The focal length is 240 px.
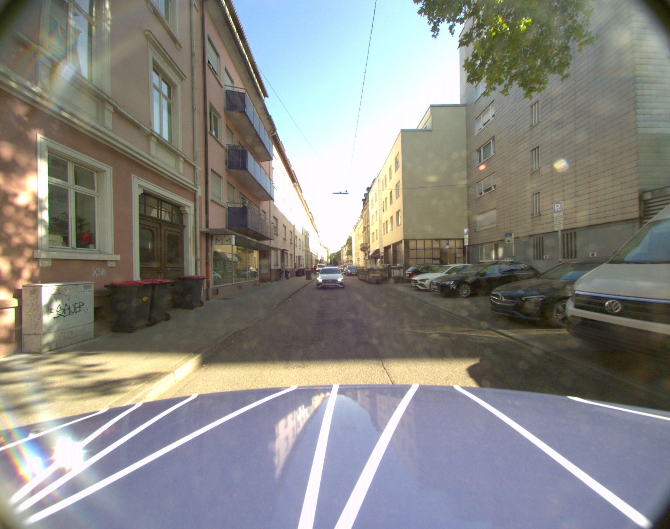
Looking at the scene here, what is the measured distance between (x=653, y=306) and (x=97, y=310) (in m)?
9.08

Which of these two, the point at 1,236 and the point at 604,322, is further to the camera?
the point at 1,236

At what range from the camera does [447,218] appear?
70.9 ft

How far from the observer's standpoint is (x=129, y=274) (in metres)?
5.80

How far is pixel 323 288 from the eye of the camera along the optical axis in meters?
14.8

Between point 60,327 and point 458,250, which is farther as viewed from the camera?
point 458,250

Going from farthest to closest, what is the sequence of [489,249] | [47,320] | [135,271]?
[489,249], [135,271], [47,320]

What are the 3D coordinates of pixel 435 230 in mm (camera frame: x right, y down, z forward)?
(9103, -3372, 21574)

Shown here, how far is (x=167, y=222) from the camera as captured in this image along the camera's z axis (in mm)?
8152

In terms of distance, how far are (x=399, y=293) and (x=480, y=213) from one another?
1229cm

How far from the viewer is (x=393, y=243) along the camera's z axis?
25796mm

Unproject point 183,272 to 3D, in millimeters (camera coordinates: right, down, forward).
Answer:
(-5256, 202, 8113)

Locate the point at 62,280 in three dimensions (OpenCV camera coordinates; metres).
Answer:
(-5.09, 0.25, 4.37)

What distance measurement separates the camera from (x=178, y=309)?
291 inches

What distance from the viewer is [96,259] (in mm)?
5110

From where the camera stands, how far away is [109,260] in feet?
17.4

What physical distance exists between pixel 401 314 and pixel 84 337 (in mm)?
7624

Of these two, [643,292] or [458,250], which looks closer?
[643,292]

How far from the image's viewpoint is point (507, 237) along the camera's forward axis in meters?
15.5

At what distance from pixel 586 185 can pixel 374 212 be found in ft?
87.4

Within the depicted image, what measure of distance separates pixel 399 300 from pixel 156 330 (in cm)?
873

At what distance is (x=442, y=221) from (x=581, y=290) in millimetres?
19237

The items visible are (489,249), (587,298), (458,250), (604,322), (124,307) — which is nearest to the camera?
(604,322)
